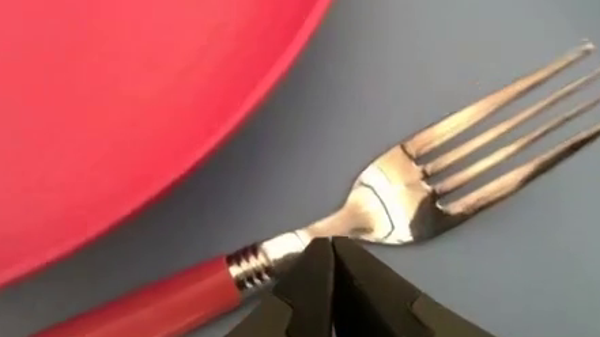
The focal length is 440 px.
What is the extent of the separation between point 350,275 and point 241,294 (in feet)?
0.101

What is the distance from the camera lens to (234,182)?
0.119 m

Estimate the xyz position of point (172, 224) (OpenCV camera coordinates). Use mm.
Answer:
(-33, 15, 113)

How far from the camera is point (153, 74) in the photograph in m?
0.120

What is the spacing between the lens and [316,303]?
0.224 feet

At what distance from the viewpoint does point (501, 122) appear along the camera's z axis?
120mm

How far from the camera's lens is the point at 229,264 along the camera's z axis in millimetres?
101

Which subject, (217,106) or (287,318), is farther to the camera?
(217,106)

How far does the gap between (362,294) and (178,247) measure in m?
0.055

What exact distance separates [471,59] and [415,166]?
4.3 cm

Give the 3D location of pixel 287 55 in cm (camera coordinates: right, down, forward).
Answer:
(-0.3, -2.3, 8.9)

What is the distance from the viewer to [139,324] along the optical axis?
96 millimetres

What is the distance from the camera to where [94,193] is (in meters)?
0.108

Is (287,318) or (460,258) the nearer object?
(287,318)

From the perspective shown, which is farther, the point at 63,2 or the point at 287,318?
the point at 63,2

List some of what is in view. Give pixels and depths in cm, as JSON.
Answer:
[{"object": "fork", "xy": [446, 165], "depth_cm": 11.3}]

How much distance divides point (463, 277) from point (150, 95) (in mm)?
94

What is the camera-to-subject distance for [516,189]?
10.7 cm
